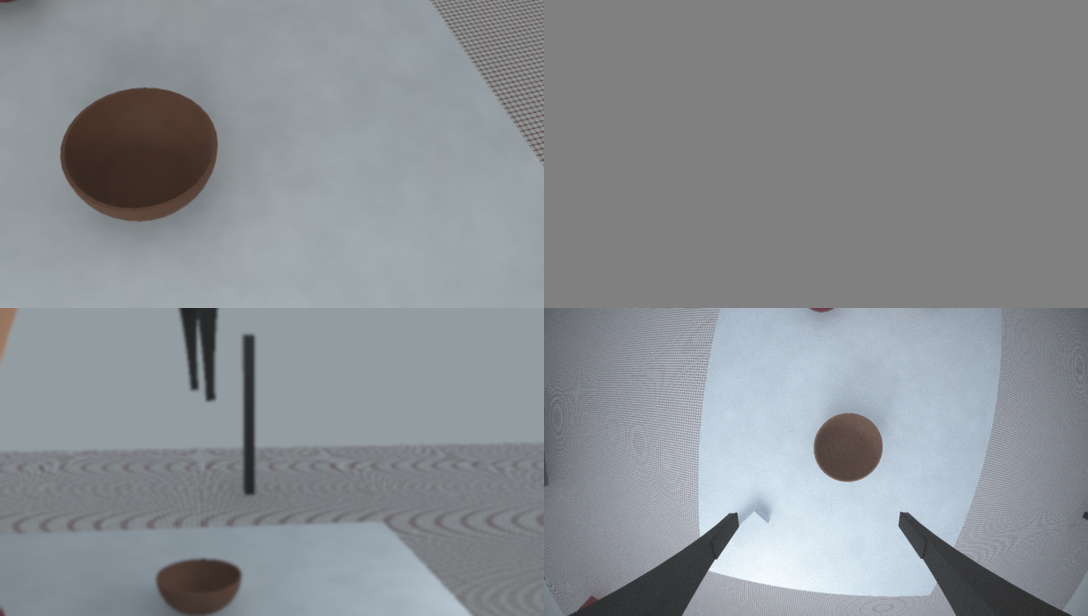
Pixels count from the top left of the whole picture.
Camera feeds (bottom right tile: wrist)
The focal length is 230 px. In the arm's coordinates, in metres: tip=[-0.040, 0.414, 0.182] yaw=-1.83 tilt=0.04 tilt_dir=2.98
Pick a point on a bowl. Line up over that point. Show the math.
Bowl: pixel (848, 447)
Going straight down, the gripper lands at: (817, 446)
Offset right in the image ≈ 0.058 m
Offset up in the image ≈ -0.006 m
Image right, in the arm's axes = (cos(yaw), sin(yaw)) = (cos(-1.83), sin(-1.83)) = (-0.256, -0.967)
Image up, in the arm's axes = (-sin(yaw), cos(yaw)) = (0.967, -0.256)
Move = offset right × image right + offset up × image up = 0.058 × (-0.256, -0.967) + (-0.006) × (0.967, -0.256) = (-0.021, -0.055) m
Goal = tip + move = (-0.040, 0.414) + (-0.021, -0.055) = (-0.061, 0.359) m
Distance to move = √((-0.021)² + (-0.055)²) = 0.059 m
Lined up before moving (within 0.02 m)? 0.059 ≥ 0.02, so no
